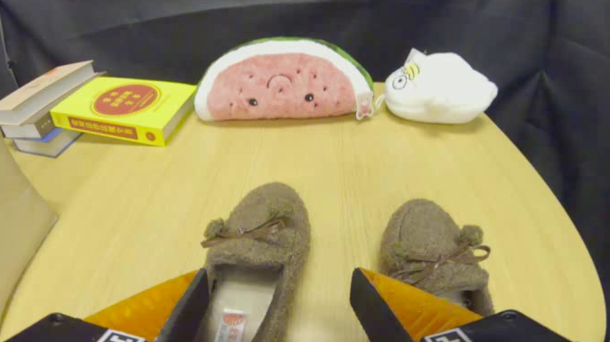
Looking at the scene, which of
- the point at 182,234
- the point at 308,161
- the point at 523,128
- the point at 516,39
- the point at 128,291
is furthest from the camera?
the point at 523,128

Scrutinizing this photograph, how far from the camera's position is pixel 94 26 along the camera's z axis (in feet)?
1.91

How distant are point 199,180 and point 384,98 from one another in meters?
0.36

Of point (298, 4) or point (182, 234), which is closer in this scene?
point (182, 234)

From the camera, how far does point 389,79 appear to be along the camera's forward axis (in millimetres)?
459

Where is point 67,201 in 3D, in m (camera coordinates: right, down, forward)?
(-0.333, 0.061, 0.308)

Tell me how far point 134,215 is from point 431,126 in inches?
18.18

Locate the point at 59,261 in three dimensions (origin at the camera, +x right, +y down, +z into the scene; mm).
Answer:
(-284, 134, 232)

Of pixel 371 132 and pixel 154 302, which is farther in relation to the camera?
pixel 371 132

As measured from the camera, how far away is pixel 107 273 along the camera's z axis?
23.4 cm

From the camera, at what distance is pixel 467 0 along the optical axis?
21.56 inches

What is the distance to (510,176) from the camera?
347 mm

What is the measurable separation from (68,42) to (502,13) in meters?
1.31

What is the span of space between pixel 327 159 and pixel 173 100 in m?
0.30

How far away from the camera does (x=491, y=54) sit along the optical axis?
0.64m

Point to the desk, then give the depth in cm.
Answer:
(333, 176), 36.0 cm

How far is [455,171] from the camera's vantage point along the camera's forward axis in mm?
362

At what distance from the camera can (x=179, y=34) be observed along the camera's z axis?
635mm
